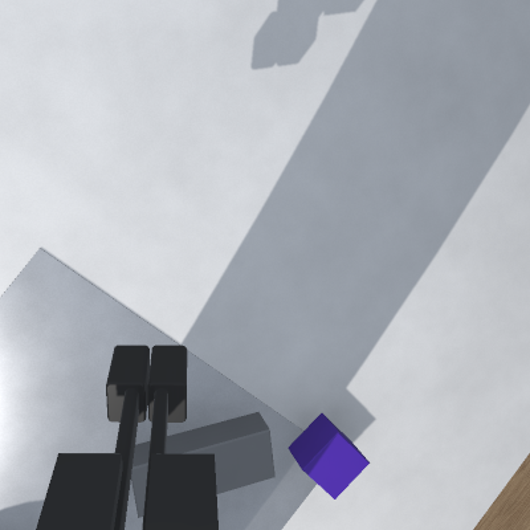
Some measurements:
(1) Which way and how far, on each of its three axes, should the hand travel to reach the block seen at [231, 449]? In mm, please.
Solution: Estimate: 34 mm to the right, 133 mm down and 90 mm forward.
(2) Measure how far the block seen at [327, 456] is from the gripper's fingertips. In mm, please.
Solution: I'd put it at 200 mm.
(3) What is the forward (approach-axis) distance from the jaw tips to pixel [150, 72]? In mm, please.
Solution: Pixel [150, 72] is 145 mm ahead.
(4) how far sideways is pixel [150, 72] from the tool tip
In mm, please.
Solution: 9 mm to the left, approximately.
